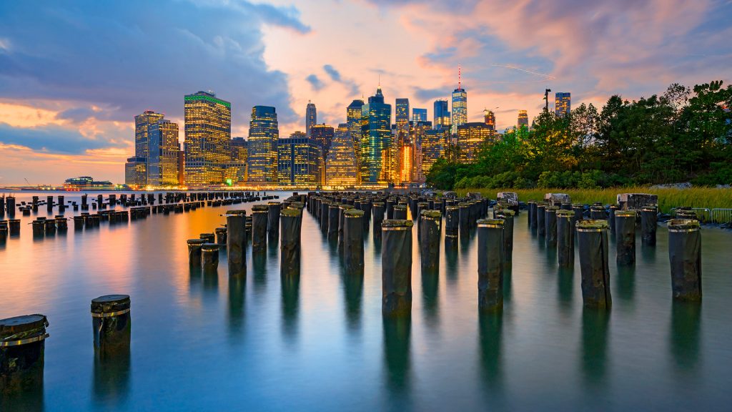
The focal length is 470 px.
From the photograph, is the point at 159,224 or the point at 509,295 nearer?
the point at 509,295

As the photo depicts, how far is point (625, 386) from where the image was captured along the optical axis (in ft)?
19.4

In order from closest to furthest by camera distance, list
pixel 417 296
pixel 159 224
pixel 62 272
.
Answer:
pixel 417 296
pixel 62 272
pixel 159 224

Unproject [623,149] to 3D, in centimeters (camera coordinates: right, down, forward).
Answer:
(3012, -664, 5547)

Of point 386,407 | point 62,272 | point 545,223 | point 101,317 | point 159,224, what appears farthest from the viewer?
point 159,224

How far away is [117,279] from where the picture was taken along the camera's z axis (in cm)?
1396

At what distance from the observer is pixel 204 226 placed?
107 ft

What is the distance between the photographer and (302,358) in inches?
282

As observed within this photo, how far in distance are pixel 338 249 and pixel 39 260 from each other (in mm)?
10986

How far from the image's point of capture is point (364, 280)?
12.9 metres

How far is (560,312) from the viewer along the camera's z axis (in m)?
9.48

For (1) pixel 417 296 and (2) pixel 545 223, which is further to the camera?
(2) pixel 545 223

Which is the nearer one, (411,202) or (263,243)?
(263,243)

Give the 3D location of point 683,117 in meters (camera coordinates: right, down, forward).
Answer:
(33.36, -9.29, 49.94)

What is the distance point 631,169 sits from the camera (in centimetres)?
5381

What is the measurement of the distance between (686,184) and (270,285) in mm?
46339

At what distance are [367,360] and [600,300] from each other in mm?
5204

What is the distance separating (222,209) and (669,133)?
50252 millimetres

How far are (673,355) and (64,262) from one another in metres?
18.4

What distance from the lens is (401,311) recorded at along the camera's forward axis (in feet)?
29.9

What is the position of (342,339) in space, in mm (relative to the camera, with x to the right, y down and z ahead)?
(-392, 2247, 8000)

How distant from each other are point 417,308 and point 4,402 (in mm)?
6806

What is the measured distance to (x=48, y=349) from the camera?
7.56 meters
